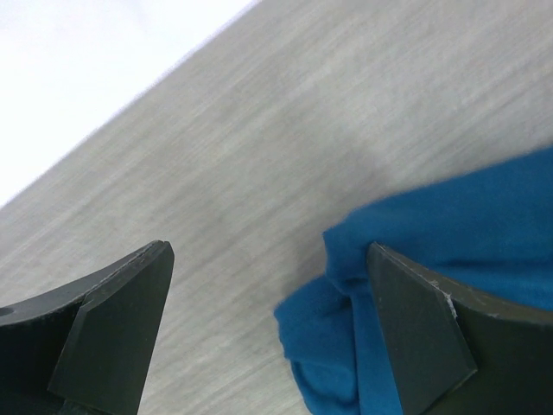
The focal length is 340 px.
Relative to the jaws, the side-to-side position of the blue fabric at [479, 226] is 4.1 inches to the right.
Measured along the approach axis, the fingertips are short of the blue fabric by 0.7 inches.
